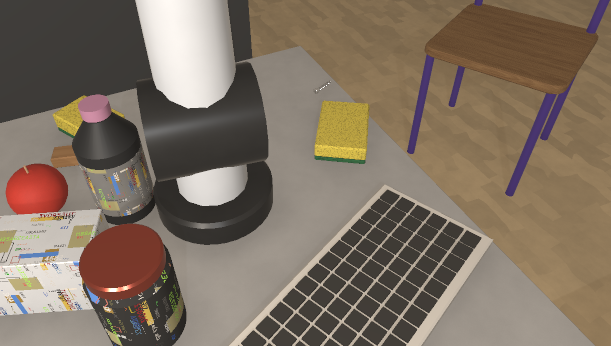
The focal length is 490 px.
(1) Of the bottle near (113, 162) and the sponge near (342, 132), which lies nearer to the camera?
Solution: the bottle
(2) Can you tell me which is farther away, the keyboard near (349, 312) or the jar near (134, 290)?
Solution: the keyboard
(3) Depth-wise, which is further back, point (5, 115) or point (90, 219)?
Solution: point (5, 115)
(4) How far is point (258, 154) from me, looking through this camera? Round it.
Solution: 48 cm
(5) Who's farther from the camera here, point (333, 342) or point (186, 258)?
Solution: point (186, 258)
